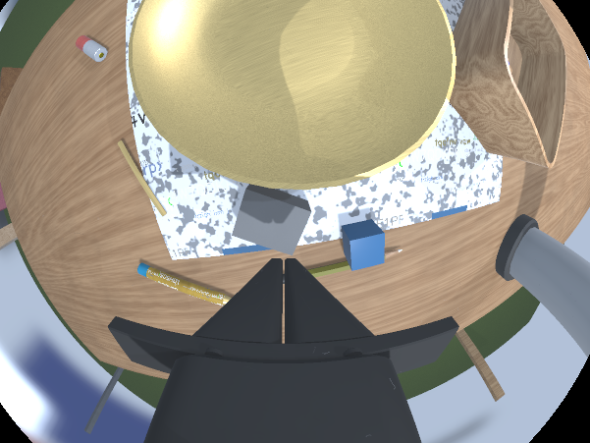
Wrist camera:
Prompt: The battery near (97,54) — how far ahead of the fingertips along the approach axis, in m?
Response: 0.046 metres.

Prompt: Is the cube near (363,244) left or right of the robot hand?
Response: Right.

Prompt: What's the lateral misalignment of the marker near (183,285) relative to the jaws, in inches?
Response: Left 3.5 inches.

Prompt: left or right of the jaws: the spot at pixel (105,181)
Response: Left.

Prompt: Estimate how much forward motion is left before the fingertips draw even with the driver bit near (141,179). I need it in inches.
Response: 2.1 inches.

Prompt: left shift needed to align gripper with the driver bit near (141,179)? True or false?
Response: True.

